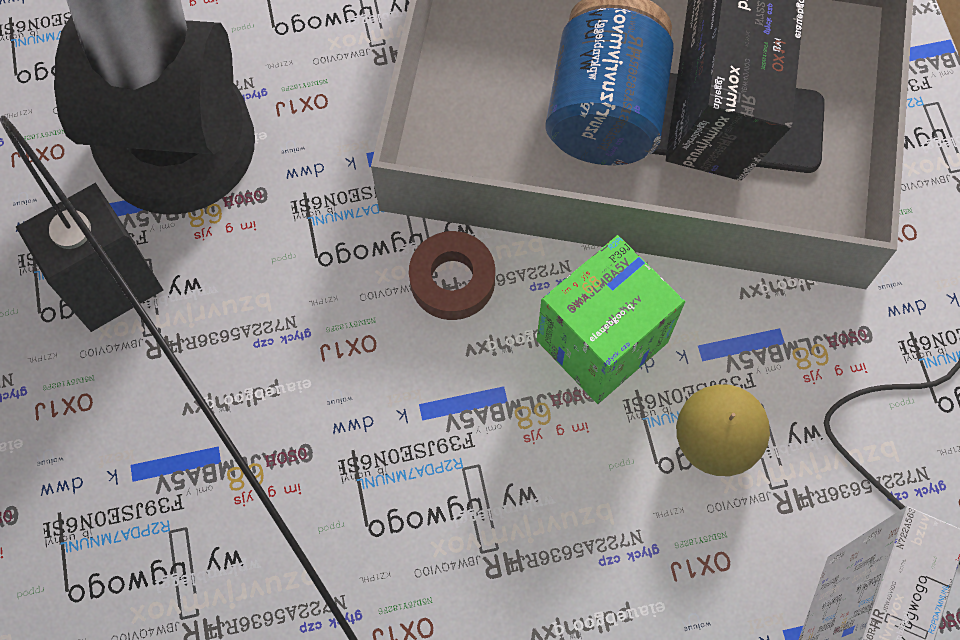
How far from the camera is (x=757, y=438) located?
84.1 centimetres

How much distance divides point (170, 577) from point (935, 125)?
686 mm

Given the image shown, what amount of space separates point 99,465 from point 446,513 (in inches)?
10.04

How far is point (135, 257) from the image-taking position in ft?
2.856

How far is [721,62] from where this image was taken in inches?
34.83

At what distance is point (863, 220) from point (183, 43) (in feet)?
1.729

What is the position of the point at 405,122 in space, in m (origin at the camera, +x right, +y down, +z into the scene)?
(-0.060, -0.159, 0.984)

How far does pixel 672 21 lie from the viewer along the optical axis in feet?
3.336

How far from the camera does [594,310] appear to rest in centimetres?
83.7

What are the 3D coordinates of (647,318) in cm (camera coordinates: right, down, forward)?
(11.4, -0.1, 83.5)

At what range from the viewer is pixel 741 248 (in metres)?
0.908

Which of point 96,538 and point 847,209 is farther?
point 847,209

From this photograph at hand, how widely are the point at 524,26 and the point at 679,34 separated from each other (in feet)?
0.421

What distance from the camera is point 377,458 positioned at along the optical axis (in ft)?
2.921

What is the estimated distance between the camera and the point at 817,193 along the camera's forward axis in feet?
3.152

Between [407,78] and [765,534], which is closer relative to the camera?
[765,534]
